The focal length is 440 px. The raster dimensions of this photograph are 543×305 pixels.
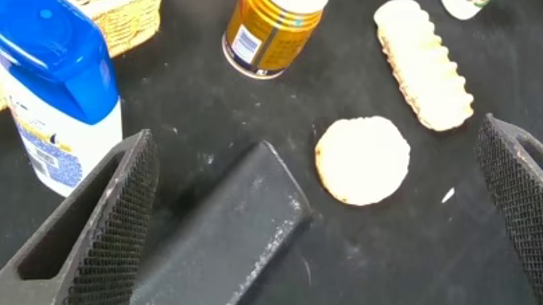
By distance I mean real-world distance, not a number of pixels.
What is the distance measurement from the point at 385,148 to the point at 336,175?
4.5cm

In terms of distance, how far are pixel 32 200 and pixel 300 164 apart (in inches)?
7.90

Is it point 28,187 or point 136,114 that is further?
point 136,114

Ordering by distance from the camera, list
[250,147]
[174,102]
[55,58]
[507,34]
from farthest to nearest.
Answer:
1. [507,34]
2. [174,102]
3. [250,147]
4. [55,58]

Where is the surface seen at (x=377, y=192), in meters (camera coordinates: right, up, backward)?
(0.086, -0.033, -0.353)

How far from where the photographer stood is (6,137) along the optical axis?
0.975 feet

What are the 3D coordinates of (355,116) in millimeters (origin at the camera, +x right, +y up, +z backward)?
(80, 34, -411)

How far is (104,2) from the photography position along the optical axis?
285mm

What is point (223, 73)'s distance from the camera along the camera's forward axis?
377mm

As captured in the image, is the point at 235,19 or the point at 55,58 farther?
the point at 235,19

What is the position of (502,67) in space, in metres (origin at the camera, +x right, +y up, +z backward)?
(0.279, 0.103, -0.517)

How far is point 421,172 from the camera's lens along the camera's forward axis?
414 mm

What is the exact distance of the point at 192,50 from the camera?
375mm

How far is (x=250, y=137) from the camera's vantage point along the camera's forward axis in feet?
1.191

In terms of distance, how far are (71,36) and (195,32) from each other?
0.223 metres

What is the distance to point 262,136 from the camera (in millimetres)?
368

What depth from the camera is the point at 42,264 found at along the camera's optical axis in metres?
0.080

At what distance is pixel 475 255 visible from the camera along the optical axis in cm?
40.0

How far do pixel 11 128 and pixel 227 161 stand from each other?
153mm

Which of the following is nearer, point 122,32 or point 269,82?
point 122,32

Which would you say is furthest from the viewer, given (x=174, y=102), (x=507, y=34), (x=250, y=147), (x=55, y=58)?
(x=507, y=34)

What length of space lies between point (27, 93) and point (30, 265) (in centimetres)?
12.2

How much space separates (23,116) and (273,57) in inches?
8.24
